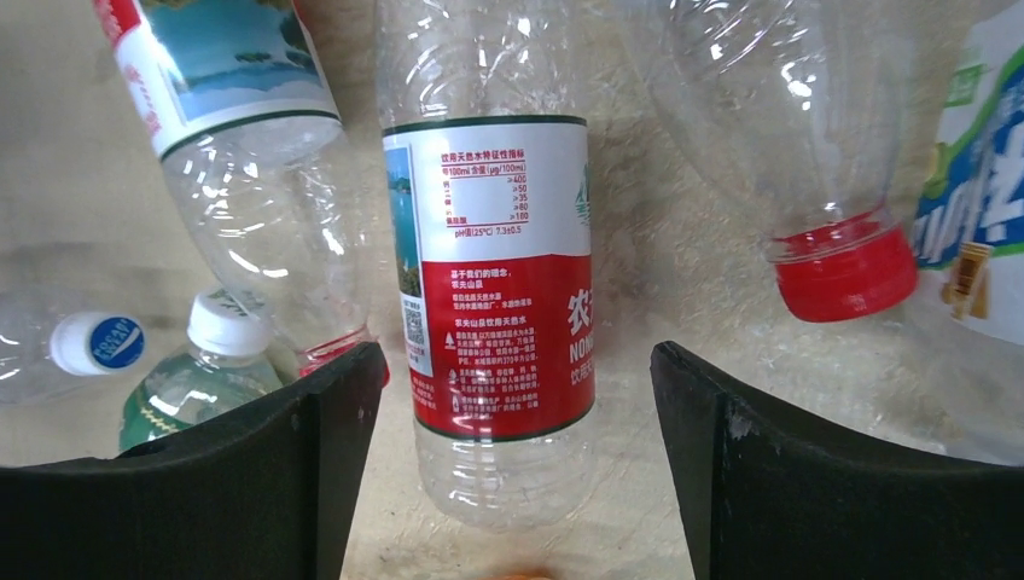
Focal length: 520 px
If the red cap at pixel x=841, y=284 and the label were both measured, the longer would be the label.
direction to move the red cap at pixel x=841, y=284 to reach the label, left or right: left
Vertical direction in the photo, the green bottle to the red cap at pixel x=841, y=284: up.
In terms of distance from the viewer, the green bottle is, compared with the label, farther.
